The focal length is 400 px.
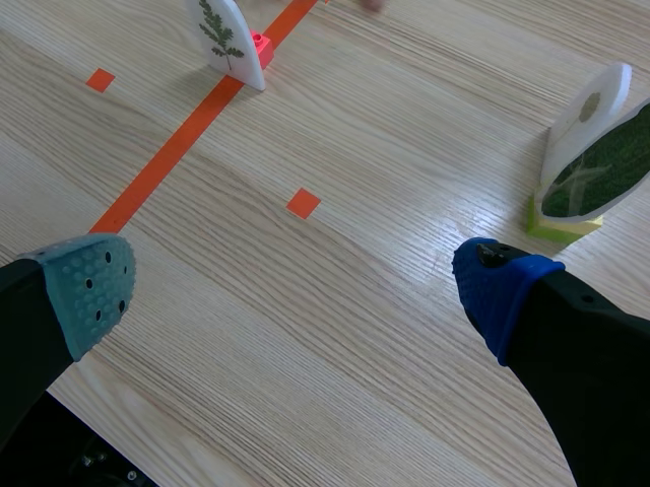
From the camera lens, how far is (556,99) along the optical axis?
1.096ft

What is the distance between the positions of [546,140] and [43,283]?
0.351 metres

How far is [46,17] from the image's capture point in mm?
372

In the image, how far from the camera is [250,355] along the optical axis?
0.277 m

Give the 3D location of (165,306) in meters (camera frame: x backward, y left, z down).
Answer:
(-0.288, 0.121, 0.047)

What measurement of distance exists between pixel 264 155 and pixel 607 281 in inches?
10.92

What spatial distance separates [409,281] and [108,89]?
307mm

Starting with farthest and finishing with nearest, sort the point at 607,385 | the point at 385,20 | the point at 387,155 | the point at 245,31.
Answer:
the point at 385,20 → the point at 387,155 → the point at 245,31 → the point at 607,385

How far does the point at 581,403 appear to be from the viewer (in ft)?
0.239

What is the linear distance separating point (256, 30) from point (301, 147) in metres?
0.131

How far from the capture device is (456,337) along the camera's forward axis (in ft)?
0.911

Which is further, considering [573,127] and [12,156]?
[12,156]

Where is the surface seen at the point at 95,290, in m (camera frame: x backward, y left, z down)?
(-0.094, 0.056, 0.012)

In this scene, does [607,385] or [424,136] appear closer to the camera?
[607,385]

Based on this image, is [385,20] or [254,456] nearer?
[254,456]

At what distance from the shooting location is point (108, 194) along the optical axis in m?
0.315

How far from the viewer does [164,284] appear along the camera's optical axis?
293mm

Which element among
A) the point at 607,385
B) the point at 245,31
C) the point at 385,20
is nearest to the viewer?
the point at 607,385

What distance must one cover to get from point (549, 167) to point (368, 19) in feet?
0.690

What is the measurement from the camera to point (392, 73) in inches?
13.61

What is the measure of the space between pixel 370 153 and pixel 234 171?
0.111 metres

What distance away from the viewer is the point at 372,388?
26.9 cm

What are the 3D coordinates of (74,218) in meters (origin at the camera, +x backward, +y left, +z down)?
(-0.309, 0.202, -0.018)
